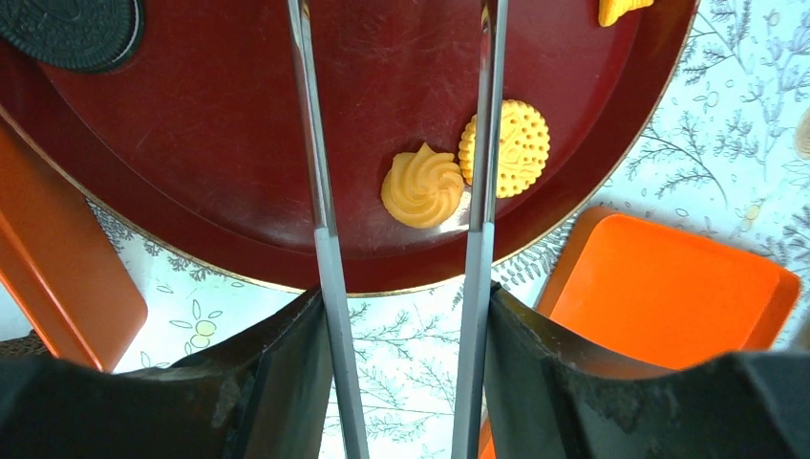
Query: fingertips—the dark red plate at [191, 172] distance (millimetres)? No need to be exact.
Result: 109 millimetres
Query: Verify: TCP axis passes within 30 millimetres of the flat round cookie at [521, 143].
Result: no
Query: How far am I from the ridged swirl cookie at [421, 185], measured at the fingertips (millimetres)? No need to be exact.
Result: 63 millimetres
